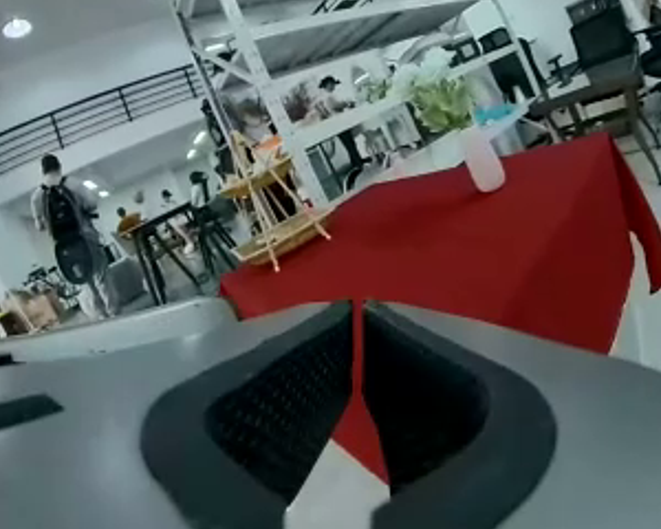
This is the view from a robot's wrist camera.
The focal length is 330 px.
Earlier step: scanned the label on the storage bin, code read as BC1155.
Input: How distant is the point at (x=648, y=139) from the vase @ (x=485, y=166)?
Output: That's roughly 2.252 m.
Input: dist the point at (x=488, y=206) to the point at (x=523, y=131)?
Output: They're about 2.638 m apart.
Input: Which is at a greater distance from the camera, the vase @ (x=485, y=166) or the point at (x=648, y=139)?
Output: The point at (x=648, y=139) is more distant.
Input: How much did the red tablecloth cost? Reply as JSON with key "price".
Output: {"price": "can't tell from the photo"}
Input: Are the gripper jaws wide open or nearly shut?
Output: nearly shut at the tips
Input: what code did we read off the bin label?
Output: BC1155
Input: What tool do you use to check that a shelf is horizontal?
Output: a spirit level
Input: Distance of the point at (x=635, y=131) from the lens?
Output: The point at (x=635, y=131) sits about 1.226 m away.
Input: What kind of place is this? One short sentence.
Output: It's a busy indoor workspace with tables, shelving and people in the background.
